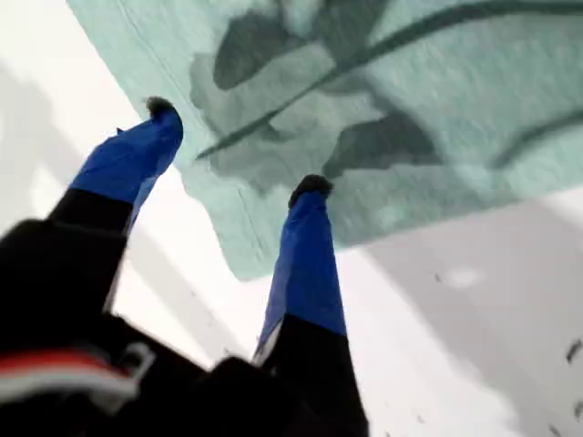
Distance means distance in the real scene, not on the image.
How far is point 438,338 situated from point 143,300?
0.160 metres

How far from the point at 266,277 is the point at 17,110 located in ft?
0.457

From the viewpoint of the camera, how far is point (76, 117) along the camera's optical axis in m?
0.197

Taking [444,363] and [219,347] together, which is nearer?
[444,363]

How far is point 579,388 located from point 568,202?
0.079 meters

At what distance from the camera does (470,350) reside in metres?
0.176

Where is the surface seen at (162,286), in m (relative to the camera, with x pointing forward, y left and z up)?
(0.236, 0.067, -0.036)

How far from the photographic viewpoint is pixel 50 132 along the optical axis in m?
0.209

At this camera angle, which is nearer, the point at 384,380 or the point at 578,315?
the point at 578,315

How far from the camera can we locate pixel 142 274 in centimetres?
23.7

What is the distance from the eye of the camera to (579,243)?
133 millimetres

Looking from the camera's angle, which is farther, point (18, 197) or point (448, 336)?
point (18, 197)

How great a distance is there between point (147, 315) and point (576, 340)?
21.1 centimetres

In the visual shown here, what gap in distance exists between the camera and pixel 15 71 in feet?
0.641

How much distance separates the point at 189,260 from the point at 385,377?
106 millimetres

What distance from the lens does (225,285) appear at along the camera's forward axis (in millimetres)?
217

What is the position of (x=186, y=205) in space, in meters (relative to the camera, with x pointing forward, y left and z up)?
(0.195, 0.045, 0.006)

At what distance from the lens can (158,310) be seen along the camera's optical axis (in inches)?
9.97

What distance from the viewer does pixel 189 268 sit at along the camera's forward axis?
0.219 meters

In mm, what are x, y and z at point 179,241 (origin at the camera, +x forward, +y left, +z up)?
(210, 51, -11)

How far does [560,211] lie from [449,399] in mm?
105
